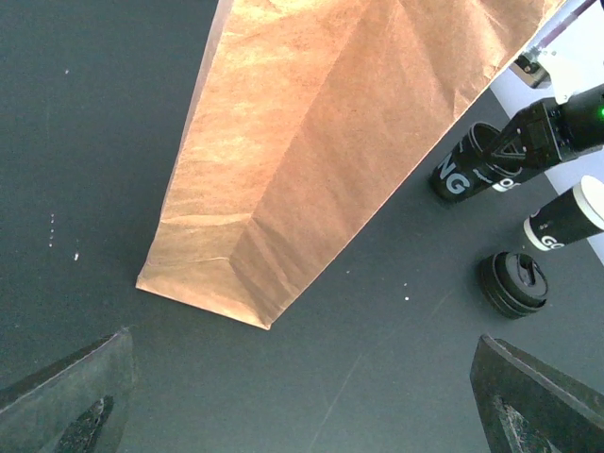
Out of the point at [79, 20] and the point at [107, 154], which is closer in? the point at [107, 154]
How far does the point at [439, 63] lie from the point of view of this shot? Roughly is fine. 13 cm
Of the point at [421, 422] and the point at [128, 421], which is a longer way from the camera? the point at [421, 422]
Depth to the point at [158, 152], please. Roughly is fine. 37 cm
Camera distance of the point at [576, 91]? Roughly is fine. 37 cm
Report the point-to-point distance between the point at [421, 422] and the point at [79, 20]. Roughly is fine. 56 cm
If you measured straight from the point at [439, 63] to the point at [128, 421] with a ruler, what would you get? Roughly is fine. 29 cm
